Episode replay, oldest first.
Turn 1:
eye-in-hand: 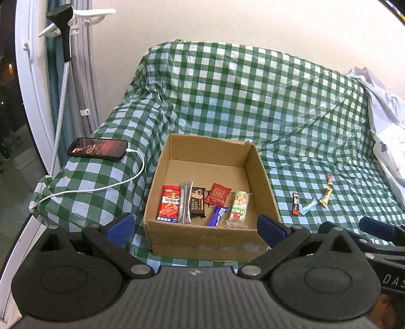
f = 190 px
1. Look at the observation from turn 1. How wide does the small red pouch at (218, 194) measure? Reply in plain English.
0.049 meters wide.
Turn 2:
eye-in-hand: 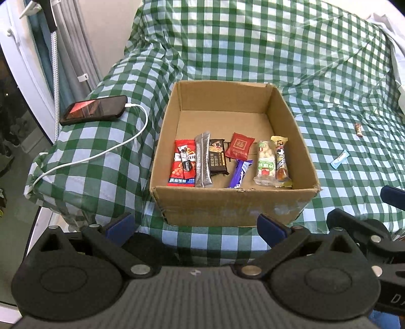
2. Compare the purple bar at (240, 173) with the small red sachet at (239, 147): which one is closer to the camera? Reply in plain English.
The purple bar, I think.
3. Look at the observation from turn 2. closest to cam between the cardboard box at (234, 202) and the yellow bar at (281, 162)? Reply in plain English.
That's the cardboard box.
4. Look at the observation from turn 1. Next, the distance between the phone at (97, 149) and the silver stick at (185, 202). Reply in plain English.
Roughly 0.260 meters.
